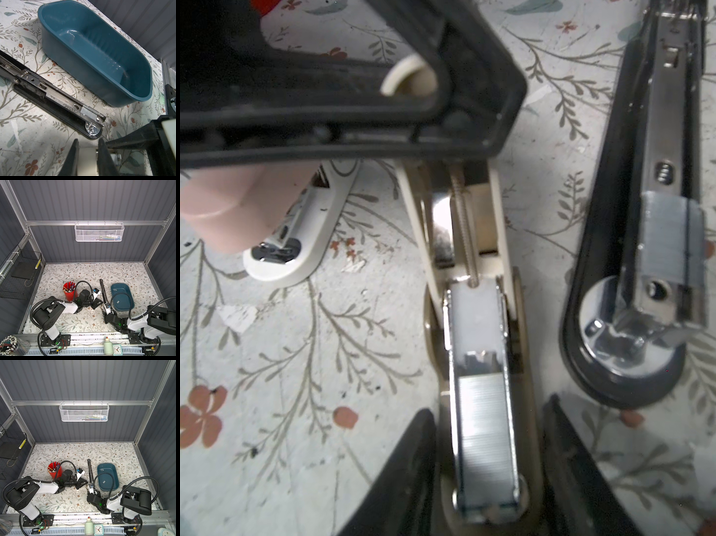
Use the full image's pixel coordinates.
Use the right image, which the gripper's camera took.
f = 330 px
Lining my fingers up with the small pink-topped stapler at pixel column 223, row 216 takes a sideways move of 0.074 m left.
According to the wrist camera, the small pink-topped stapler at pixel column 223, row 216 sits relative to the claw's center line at 0.051 m up.
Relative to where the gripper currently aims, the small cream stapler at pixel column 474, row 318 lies 0.003 m left and 0.030 m up.
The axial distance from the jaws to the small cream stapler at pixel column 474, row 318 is 0.008 m.
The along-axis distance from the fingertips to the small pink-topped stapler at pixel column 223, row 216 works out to 0.025 m.
